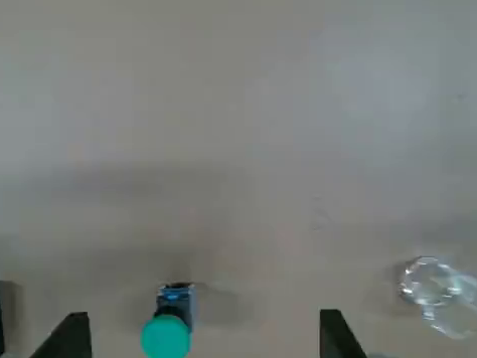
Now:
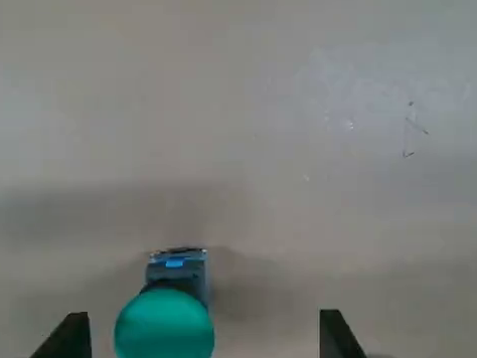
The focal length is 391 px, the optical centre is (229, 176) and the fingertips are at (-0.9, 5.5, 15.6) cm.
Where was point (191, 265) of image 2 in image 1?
[183, 298]
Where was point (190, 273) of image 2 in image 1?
[182, 302]
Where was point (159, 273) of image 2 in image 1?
[164, 301]
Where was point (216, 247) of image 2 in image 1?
[200, 283]
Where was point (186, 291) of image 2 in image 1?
[180, 316]
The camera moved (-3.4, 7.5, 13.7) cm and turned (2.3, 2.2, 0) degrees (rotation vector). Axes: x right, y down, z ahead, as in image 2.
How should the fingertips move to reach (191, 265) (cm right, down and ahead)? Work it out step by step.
Match in image 1: (183, 298)
Lens distortion: small
Without the rotation = (183, 298) rotated by (-2.3, -2.2, 0) degrees = (167, 316)
Disparity in y = 316 - 265 = 51 px
Pixels from centre = 316 - 176 = 140 px
Depth = (focal length * move down - pixels from centre * move ahead) / disparity = (391 * 7.5 - 140 * 13.7) / 51 = (2932.5 - 1918) / 51 = 1014.5 / 51 = 19.9 cm
Right of the camera = (x - centre x) * depth / focal length = (191 - 229) * 19.9 / 391 = -1.9 cm
Down from the camera = (y - centre y) * depth / focal length = (265 - 176) * 19.9 / 391 = 4.5 cm
From the fingertips = (right, down, depth) - fingertips = (-1.9, 4.5, 19.9) - (-0.9, 5.5, 15.6) = (-1.0, -1.0, 4.3) cm
Between the fingers? no
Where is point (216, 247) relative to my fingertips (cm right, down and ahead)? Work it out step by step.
Match in image 1: (200, 283)
Lens distortion: small
Without the rotation = (200, 283) rotated by (-2.3, -2.2, 0) degrees = (184, 300)
Disparity in y = 300 - 247 = 53 px
Pixels from centre = 300 - 176 = 124 px
Depth = (focal length * move down - pixels from centre * move ahead) / disparity = (391 * 7.5 - 124 * 13.7) / 53 = (2932.5 - 1698.8) / 53 = 1233.7 / 53 = 23.3 cm
Right of the camera = (x - centre x) * depth / focal length = (216 - 229) * 23.3 / 391 = -0.8 cm
Down from the camera = (y - centre y) * depth / focal length = (247 - 176) * 23.3 / 391 = 4.2 cm
From the fingertips = (right, down, depth) - fingertips = (-0.8, 4.2, 23.3) - (-0.9, 5.5, 15.6) = (0.1, -1.3, 7.7) cm
Between the fingers? no
